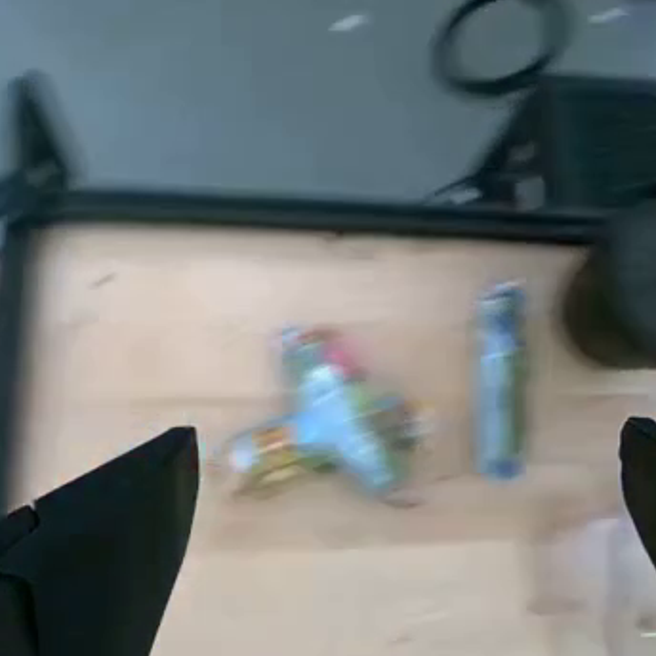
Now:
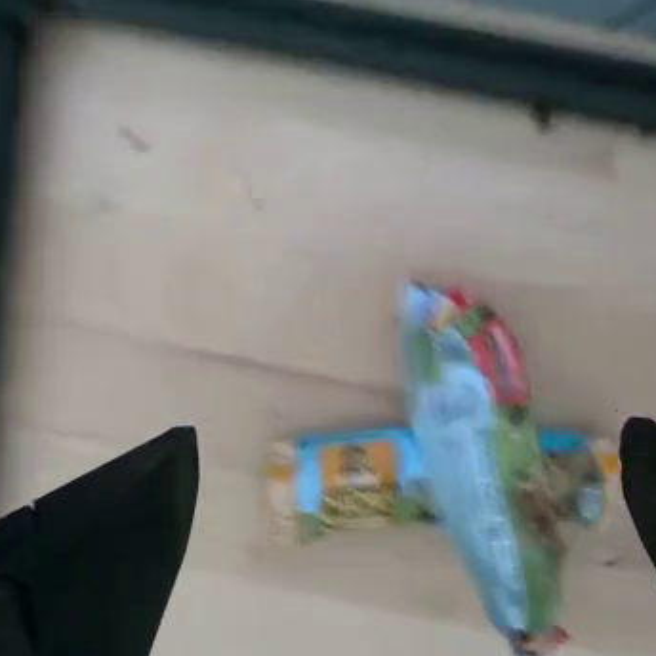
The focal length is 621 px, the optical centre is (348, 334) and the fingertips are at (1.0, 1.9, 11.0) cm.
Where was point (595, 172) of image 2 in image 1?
[369, 260]
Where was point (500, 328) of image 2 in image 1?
[338, 338]
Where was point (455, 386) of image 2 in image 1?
[319, 377]
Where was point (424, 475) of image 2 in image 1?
[314, 439]
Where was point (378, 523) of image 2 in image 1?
[292, 471]
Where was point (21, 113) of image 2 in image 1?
[31, 277]
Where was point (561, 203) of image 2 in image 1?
[355, 277]
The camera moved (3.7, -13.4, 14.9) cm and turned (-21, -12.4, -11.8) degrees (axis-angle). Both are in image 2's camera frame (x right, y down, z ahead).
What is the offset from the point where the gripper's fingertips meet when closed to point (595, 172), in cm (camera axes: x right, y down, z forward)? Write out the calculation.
In image 1: (369, 260)
Lens distortion: small
Without the rotation = (369, 260) rotated by (21, 12.4, 11.8) degrees = (562, 22)
Disparity in y = 22 - 172 = -150 px
Pixels from centre = 22 - 334 = -312 px
Depth = (focal length * move down - pixels from centre * move ahead) / disparity = (621 * (-13.4) - (-312) * 14.9) / (-150) = (-8321.4 - (-4648.8)) / (-150) = -3672.6 / (-150) = 24.5 cm
Right of the camera = (x - centre x) * depth / focal length = (595 - 348) * 24.5 / 621 = 9.7 cm
Down from the camera = (y - centre y) * depth / focal length = (172 - 334) * 24.5 / 621 = -6.4 cm
Offset = (right, down, depth) - fingertips = (9.7, -6.4, 24.5) - (1.0, 1.9, 11.0) = (8.7, -8.3, 13.5) cm
Between the fingers? no
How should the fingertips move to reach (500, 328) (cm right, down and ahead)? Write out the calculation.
In image 1: (338, 338)
Lens distortion: small
Without the rotation = (338, 338) rotated by (21, 12.4, 11.8) degrees = (503, 111)
Disparity in y = 111 - 328 = -217 px
Pixels from centre = 111 - 334 = -223 px
Depth = (focal length * move down - pixels from centre * move ahead) / disparity = (621 * (-13.4) - (-223) * 14.9) / (-217) = (-8321.4 - (-3322.7)) / (-217) = -4998.7 / (-217) = 23.0 cm
Right of the camera = (x - centre x) * depth / focal length = (500 - 348) * 23.0 / 621 = 5.6 cm
Down from the camera = (y - centre y) * depth / focal length = (328 - 334) * 23.0 / 621 = -0.2 cm
Offset = (right, down, depth) - fingertips = (5.6, -0.2, 23.0) - (1.0, 1.9, 11.0) = (4.6, -2.1, 12.0) cm
Between the fingers? no
